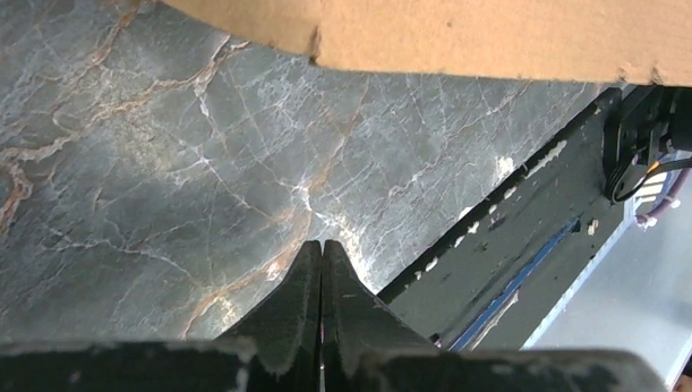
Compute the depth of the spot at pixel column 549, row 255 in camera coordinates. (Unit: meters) It's about 0.308 m away.
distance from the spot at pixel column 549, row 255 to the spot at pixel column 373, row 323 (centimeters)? About 25.4 cm apart.
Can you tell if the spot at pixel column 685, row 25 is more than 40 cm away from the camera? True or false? False
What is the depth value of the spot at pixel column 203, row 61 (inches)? About 5.1 in from the camera.
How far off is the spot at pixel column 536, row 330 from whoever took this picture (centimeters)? Looks like 32.2 cm.
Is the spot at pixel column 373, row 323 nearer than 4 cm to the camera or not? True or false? False
